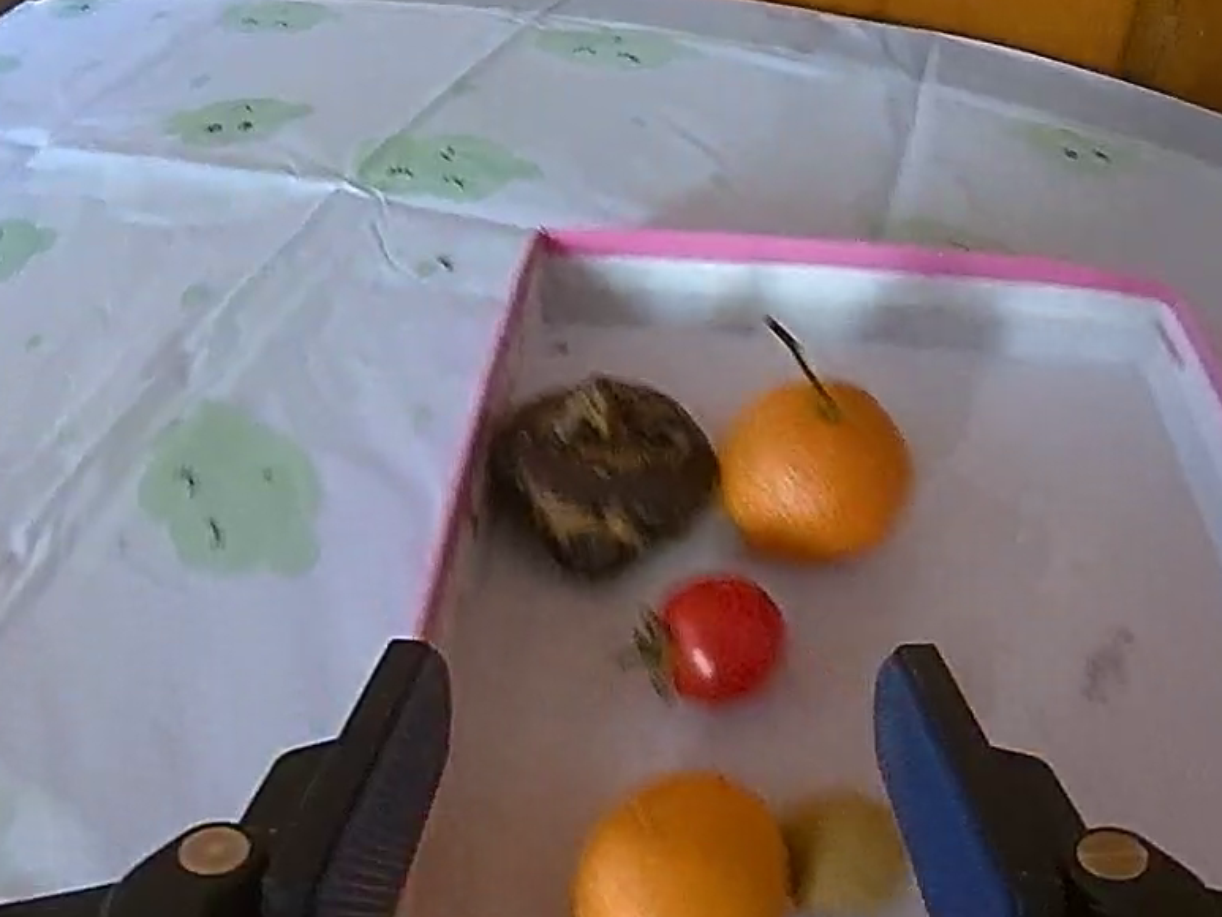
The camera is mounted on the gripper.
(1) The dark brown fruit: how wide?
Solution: 4.2 cm
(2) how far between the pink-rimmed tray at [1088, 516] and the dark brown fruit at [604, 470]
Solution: 12.1 cm
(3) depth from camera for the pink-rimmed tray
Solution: 22.3 cm
